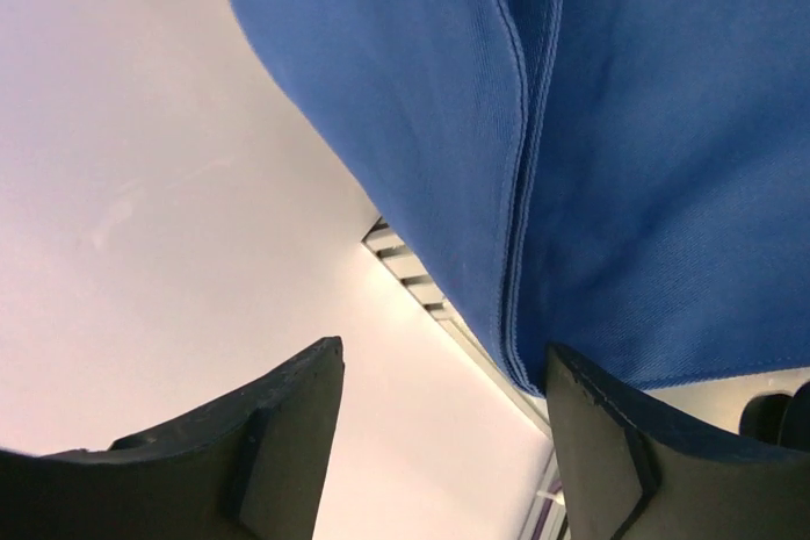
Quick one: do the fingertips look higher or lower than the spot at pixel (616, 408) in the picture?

higher

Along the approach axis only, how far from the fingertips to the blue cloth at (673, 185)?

~0.030 m

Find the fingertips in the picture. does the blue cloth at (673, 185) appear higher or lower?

higher

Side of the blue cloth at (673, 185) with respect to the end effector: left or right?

right

